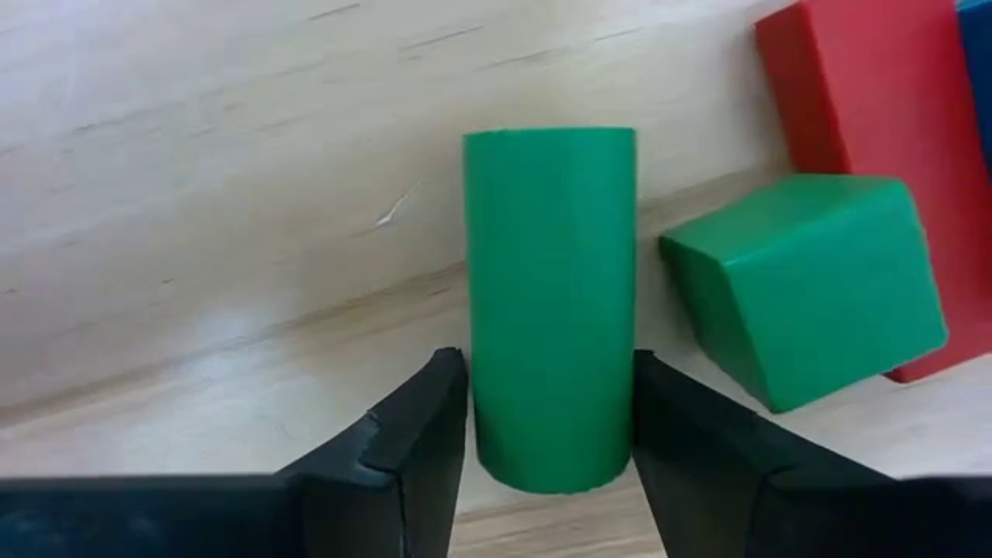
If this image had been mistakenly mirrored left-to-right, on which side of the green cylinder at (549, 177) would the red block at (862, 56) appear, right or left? left
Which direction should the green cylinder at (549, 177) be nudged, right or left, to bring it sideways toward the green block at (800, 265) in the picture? right
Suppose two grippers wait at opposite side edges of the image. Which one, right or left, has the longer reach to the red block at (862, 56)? left
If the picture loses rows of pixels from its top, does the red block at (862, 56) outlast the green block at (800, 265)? no
